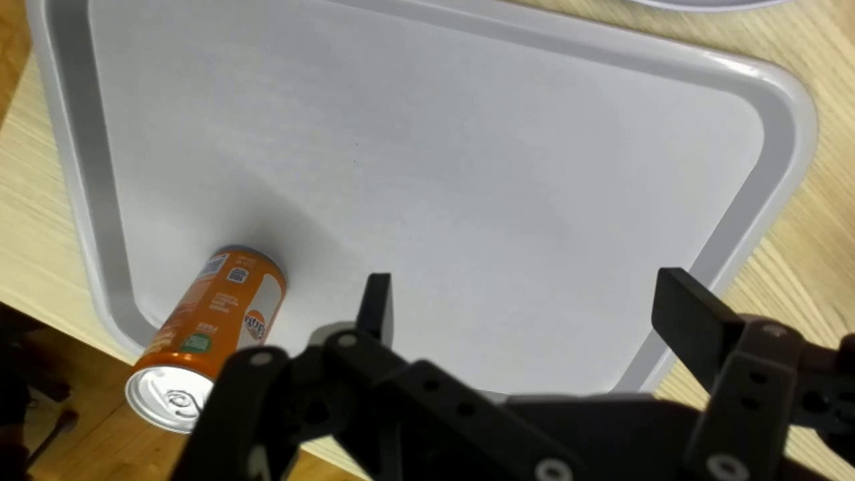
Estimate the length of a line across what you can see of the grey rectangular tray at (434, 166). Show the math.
Real size ≈ 43.3 cm
Edges: (69, 193), (786, 199)
Size in the image = √((786 - 69)² + (199 - 193)²) = 717 px
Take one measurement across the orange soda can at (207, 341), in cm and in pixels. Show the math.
Real size ≈ 11.6 cm
Edges: (150, 423), (267, 257)
Size in the image = √((267 - 150)² + (423 - 257)²) = 203 px
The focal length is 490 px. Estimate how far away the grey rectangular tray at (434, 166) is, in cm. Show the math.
Distance from the camera = focal length × real size / size in the image = 490 × 43.3 / 717 = 29.6 cm
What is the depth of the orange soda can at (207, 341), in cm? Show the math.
Distance from the camera = focal length × real size / size in the image = 490 × 11.6 / 203 = 28.0 cm
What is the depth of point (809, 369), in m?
0.111
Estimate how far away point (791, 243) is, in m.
0.312
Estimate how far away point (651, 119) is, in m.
0.270
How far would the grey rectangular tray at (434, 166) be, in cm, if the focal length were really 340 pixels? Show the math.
Distance from the camera = focal length × real size / size in the image = 340 × 43.3 / 717 = 20.5 cm
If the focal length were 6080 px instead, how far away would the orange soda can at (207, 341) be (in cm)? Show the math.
Distance from the camera = focal length × real size / size in the image = 6080 × 11.6 / 203 = 347.4 cm
